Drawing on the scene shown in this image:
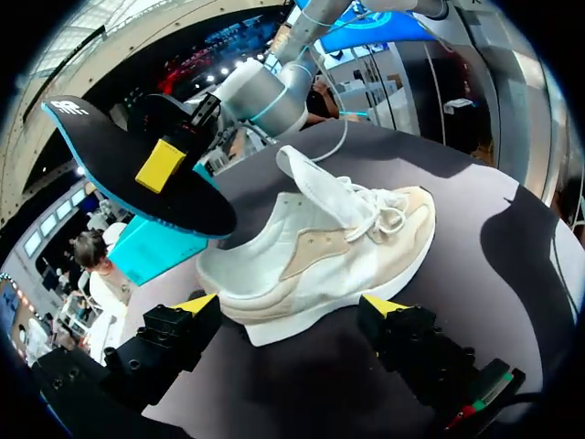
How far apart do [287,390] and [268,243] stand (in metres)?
0.167

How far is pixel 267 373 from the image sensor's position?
0.548 feet

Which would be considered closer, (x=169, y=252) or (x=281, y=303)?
(x=281, y=303)

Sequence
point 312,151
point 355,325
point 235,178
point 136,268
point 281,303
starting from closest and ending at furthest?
1. point 281,303
2. point 355,325
3. point 136,268
4. point 312,151
5. point 235,178

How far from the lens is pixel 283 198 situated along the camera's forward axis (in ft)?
0.647

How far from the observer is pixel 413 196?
190mm

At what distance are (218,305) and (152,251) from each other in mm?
419

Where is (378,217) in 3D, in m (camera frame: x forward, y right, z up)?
(0.169, 0.083, 0.007)

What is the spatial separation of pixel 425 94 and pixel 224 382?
86.67 inches

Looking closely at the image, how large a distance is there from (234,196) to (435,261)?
0.561 m

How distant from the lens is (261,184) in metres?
0.572

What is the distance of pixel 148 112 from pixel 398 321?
0.897ft

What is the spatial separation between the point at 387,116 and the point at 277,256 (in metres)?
2.048

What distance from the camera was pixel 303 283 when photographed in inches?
5.95

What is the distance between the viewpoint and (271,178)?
57.4 cm

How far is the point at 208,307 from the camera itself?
3.42 inches

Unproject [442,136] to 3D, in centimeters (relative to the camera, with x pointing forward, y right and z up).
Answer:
(139.2, 158.5, 91.0)

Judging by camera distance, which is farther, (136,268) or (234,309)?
(136,268)

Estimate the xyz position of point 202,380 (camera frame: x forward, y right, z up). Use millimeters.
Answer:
(176, -118, -209)

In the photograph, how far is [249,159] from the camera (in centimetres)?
89.8

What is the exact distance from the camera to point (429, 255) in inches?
7.57

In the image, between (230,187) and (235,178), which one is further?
(235,178)

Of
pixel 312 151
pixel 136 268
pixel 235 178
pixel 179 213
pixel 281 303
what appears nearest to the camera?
pixel 179 213
